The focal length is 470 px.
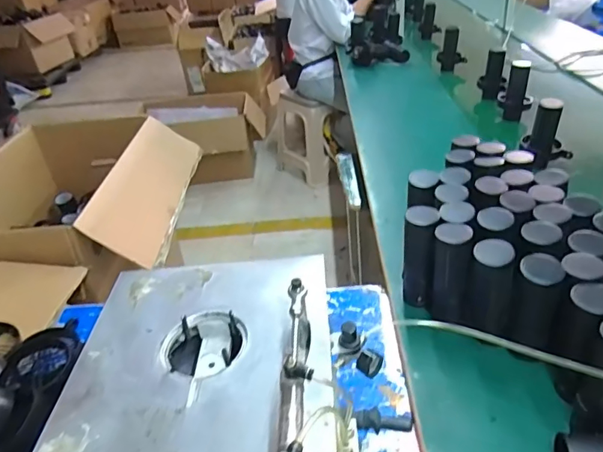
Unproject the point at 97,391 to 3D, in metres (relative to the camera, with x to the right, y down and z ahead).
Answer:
(-0.224, 0.182, 0.542)

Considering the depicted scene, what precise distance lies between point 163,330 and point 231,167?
6.853 ft

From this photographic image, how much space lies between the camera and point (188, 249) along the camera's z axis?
2245 millimetres

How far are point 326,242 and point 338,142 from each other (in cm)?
61.3

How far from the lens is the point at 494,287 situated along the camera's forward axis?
633mm

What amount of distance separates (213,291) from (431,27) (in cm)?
208.8

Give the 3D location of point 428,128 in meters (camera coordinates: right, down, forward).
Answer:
(0.395, -0.302, 1.410)

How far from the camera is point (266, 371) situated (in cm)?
54.4

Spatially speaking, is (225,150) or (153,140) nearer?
(153,140)

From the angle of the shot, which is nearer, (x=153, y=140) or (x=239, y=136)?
(x=153, y=140)

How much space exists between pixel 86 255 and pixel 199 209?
1.405m

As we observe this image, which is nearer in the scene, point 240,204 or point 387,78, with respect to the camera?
point 387,78

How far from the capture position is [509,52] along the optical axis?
193.4 cm

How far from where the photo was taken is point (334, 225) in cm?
225.7

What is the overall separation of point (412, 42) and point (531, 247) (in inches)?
79.90

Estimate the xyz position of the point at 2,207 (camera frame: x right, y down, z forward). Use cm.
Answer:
(-88.5, -5.9, 145.0)

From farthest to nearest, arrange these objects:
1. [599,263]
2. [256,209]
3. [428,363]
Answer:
[256,209], [428,363], [599,263]

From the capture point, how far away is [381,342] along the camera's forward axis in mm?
758

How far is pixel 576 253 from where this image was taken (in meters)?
0.605

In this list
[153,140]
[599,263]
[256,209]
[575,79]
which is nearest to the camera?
[599,263]

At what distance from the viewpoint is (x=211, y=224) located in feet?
7.780

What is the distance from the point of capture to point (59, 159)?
1548 millimetres

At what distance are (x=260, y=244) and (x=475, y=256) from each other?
5.386 ft
